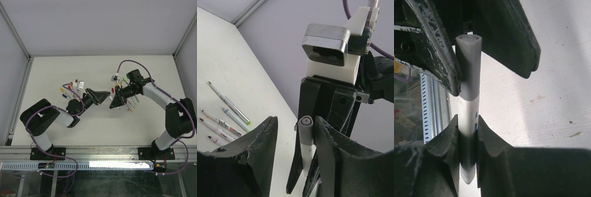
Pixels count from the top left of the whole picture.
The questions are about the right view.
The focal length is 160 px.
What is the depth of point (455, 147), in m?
0.082
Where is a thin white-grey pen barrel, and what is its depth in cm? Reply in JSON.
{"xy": [468, 108], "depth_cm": 8.7}
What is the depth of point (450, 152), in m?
0.068
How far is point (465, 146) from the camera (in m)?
0.102
